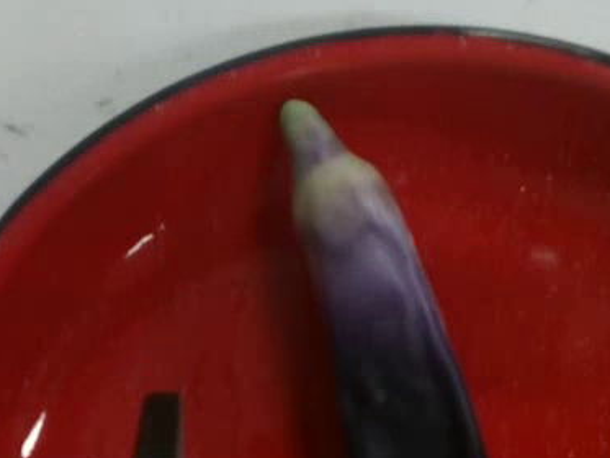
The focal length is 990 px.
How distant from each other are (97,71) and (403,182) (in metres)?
0.092

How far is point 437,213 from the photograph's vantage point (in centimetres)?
25.0

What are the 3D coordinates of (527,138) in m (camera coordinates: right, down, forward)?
(0.052, -0.021, 0.239)

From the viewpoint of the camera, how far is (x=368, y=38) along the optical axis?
0.772 feet

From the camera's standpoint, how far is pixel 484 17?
0.268 metres

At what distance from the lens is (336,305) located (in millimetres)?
229

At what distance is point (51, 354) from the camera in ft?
0.808

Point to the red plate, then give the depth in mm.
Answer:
(116, 327), 251 mm

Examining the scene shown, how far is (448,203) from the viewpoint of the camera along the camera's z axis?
0.250 m

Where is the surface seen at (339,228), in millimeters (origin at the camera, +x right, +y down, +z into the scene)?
(8, 0, 225)

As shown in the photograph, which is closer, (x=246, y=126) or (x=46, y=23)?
(x=246, y=126)

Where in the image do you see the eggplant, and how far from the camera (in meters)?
(388,344), 0.223 meters

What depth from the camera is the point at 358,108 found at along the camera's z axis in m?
0.243

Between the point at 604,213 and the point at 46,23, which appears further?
the point at 46,23

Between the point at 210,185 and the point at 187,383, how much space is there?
5.1cm

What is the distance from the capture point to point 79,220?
0.237m

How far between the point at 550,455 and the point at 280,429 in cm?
6.5
